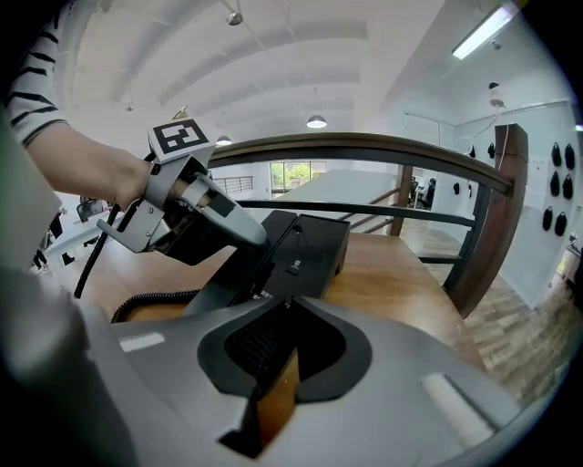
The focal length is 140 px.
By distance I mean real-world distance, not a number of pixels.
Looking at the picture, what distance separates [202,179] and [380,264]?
322 mm

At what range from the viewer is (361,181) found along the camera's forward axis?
1.661m

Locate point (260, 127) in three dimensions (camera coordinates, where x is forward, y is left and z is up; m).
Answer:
(4.625, 1.093, 4.062)

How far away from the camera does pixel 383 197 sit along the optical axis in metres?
1.638

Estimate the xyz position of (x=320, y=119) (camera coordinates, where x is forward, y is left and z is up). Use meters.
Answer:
(3.150, -0.861, 3.079)

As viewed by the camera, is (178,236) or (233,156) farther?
(233,156)

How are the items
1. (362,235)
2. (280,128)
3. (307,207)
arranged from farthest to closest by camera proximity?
(280,128) > (307,207) > (362,235)

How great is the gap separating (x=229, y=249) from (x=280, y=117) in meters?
5.714

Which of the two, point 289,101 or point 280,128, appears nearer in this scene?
point 289,101

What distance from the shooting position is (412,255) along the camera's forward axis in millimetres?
256

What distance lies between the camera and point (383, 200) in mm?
1646

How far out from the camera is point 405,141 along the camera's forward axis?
1.006 feet

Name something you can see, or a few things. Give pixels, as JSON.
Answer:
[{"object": "coiled cord", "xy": [149, 302]}]

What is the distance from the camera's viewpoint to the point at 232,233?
0.132 m

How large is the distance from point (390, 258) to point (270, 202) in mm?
442

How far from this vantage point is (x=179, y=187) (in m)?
0.115

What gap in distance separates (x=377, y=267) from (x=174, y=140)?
360 millimetres

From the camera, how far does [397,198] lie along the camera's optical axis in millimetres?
1545
